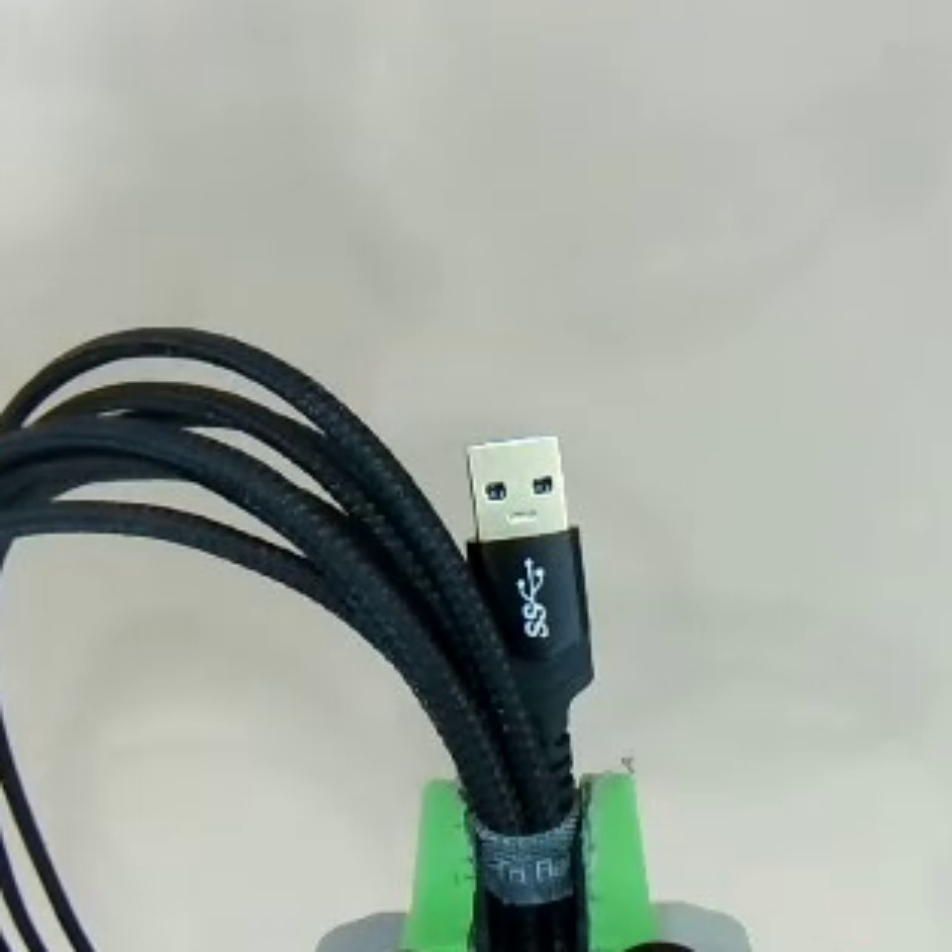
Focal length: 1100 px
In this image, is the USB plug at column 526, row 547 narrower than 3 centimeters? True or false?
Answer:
True
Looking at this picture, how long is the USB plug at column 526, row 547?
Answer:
1.4 inches
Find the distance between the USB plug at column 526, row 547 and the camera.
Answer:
5.2 inches
